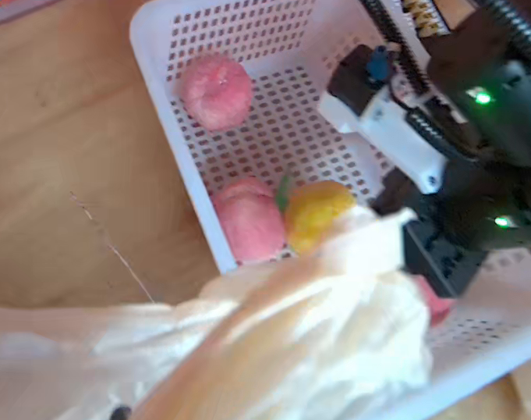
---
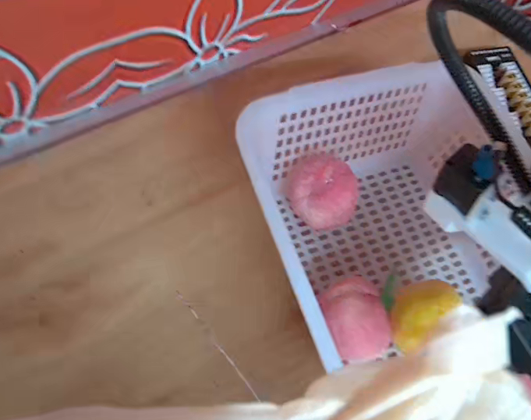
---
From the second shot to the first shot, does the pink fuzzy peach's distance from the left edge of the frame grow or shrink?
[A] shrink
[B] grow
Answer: [A] shrink
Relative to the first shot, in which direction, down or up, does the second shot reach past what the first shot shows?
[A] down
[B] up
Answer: [B] up
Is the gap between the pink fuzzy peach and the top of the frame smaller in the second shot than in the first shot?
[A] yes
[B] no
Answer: [B] no
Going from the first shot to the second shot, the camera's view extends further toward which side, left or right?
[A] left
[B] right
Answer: [A] left
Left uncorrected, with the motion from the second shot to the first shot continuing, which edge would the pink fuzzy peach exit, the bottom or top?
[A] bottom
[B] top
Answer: [B] top
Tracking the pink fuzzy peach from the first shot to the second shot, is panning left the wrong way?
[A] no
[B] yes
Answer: [B] yes
